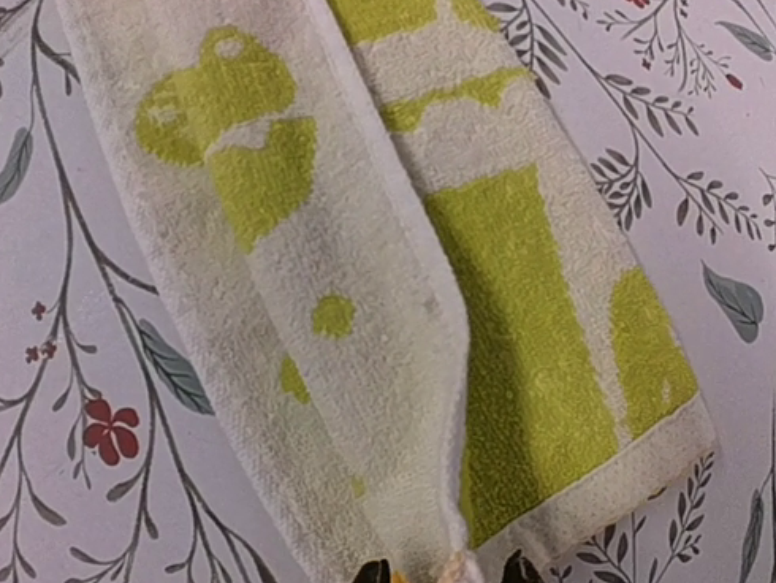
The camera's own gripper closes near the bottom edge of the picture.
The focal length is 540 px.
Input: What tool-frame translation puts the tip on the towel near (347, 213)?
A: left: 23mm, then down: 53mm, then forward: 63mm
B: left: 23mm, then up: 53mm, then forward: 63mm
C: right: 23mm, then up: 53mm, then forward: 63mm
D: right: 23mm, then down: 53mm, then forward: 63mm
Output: B
